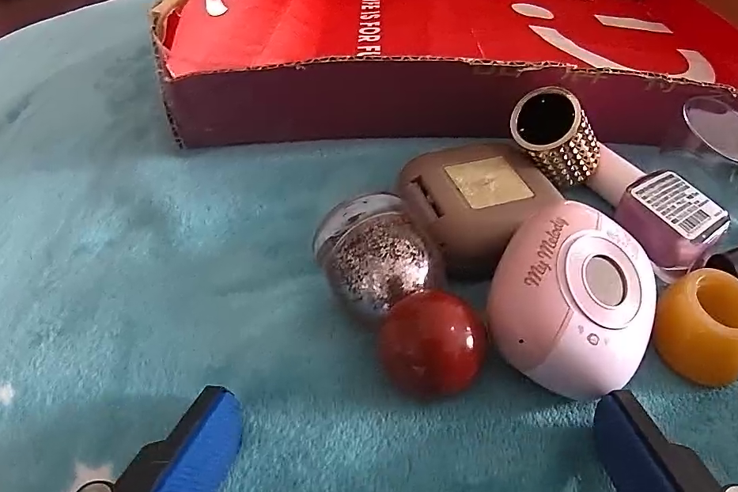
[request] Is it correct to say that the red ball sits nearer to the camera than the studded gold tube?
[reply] Yes.
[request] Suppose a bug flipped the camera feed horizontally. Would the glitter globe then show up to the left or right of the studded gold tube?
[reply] Right.
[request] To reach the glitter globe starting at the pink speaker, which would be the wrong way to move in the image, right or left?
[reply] Right.
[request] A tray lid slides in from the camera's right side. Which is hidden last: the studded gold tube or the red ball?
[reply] The red ball.
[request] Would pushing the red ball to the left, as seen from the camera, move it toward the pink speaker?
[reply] No.
